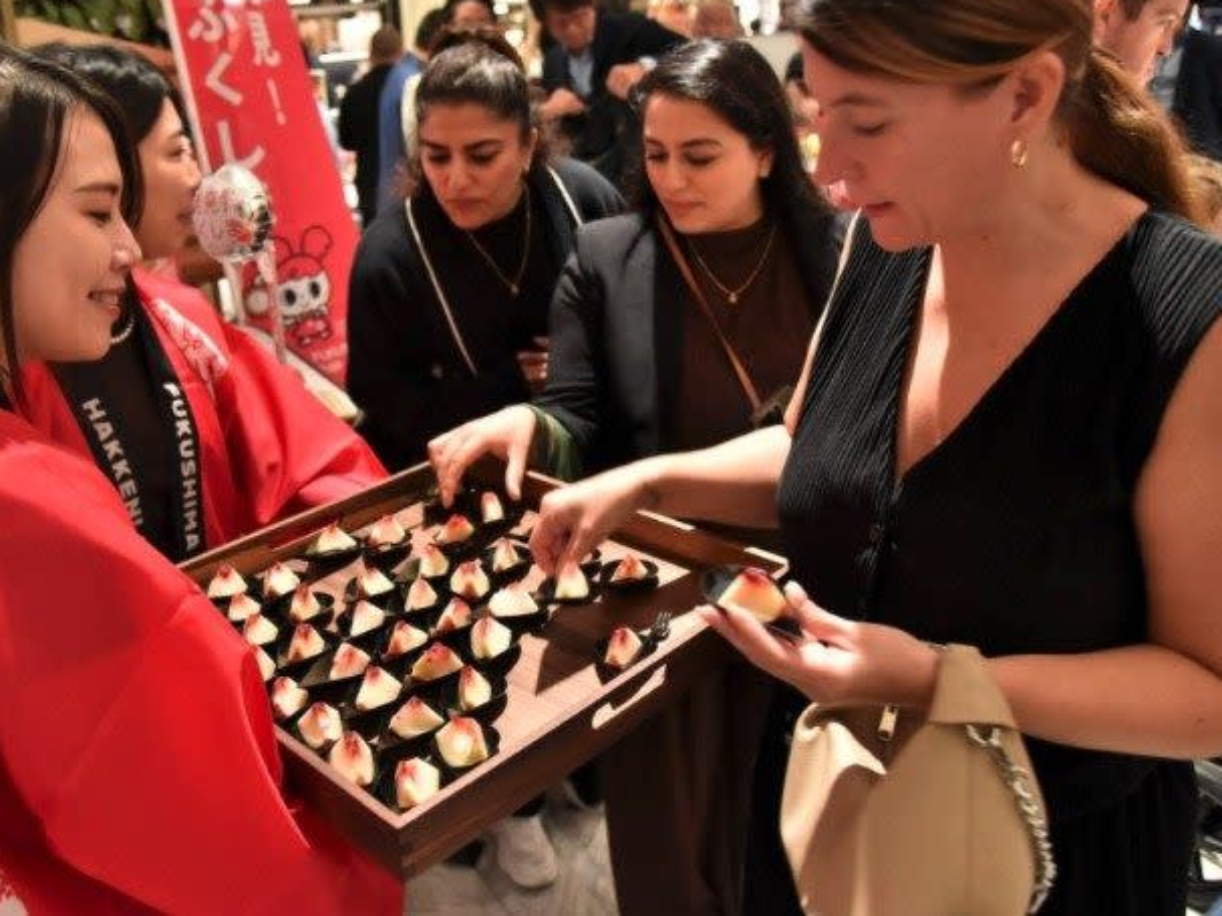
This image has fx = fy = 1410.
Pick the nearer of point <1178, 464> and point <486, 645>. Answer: point <1178, 464>
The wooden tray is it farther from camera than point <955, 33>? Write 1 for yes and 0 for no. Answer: 1
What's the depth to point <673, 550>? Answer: around 1.53 m
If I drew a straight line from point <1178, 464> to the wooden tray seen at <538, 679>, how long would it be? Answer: around 0.61 m
